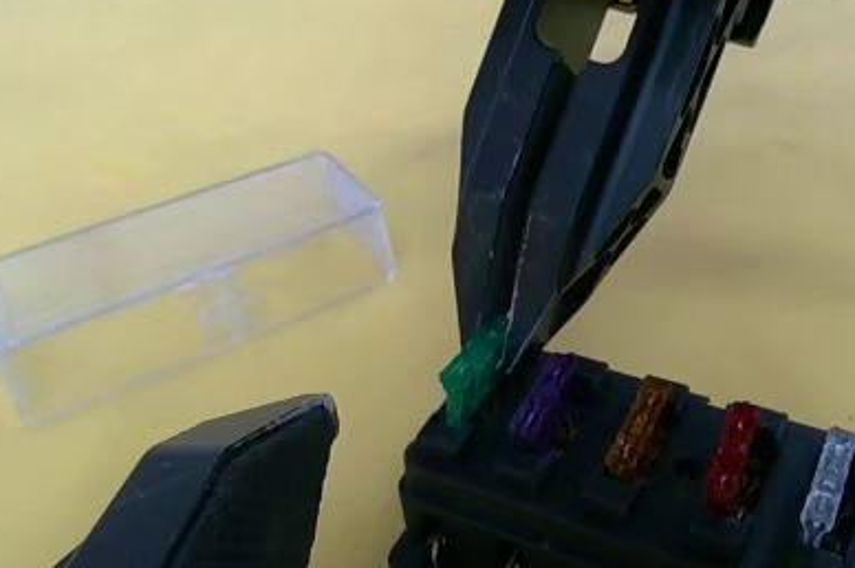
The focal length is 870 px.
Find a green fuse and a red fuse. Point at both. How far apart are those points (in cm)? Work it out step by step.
Green fuse: at (468, 379), depth ≈ 14.9 cm
Red fuse: at (728, 478), depth ≈ 14.2 cm
Gap in the image plane ≈ 4.6 cm
Depth gap = 14.9 − 14.2 = 0.7 cm
Distance = √(gap in the image plane² + depth gap²) = √(4.6² + 0.7²) = 4.7 cm
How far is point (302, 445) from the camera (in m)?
0.093
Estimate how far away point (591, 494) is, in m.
0.143
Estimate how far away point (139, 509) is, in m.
0.069
